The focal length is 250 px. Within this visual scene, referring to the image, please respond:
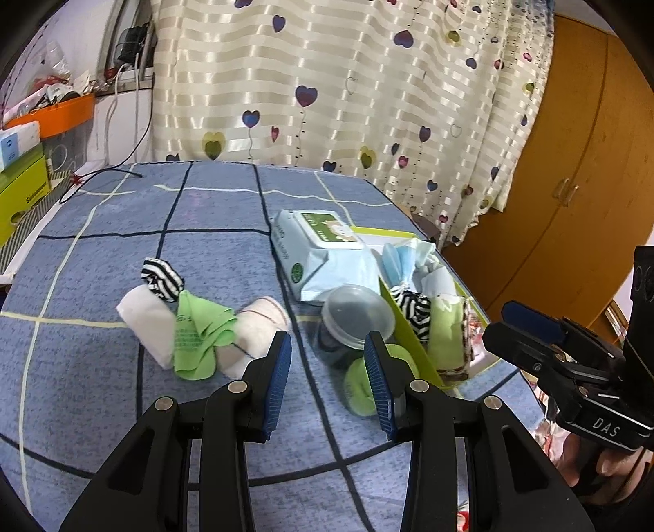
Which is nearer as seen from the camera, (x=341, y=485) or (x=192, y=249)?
(x=341, y=485)

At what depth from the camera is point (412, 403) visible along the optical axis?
0.235 ft

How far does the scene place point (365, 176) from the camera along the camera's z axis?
0.79 meters

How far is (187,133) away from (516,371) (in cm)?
84.8

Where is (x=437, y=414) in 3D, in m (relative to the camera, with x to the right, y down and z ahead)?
(0.034, 0.042, 0.062)

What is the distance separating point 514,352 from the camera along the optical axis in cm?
10.1

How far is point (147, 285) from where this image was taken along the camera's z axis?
0.718ft

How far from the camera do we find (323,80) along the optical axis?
528 mm

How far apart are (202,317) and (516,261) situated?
111.3cm

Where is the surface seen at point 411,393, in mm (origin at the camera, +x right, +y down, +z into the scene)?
(28, 39, 73)

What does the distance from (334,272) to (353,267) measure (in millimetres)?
25

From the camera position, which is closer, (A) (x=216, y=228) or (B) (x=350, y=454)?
(B) (x=350, y=454)

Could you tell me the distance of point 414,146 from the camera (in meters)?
0.79

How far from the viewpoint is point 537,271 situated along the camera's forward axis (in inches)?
29.09

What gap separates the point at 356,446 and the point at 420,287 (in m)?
0.27

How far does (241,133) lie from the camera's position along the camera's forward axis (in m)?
0.52

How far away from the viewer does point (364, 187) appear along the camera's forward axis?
2.125ft

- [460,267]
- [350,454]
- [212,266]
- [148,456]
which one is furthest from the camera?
[460,267]

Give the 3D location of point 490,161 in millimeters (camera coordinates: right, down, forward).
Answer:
(657, -450, 768)

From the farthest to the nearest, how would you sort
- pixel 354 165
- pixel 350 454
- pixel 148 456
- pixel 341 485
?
pixel 354 165
pixel 350 454
pixel 341 485
pixel 148 456

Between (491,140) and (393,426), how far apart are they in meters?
1.08

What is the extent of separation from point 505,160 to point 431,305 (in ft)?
2.92

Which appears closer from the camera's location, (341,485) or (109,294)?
(341,485)
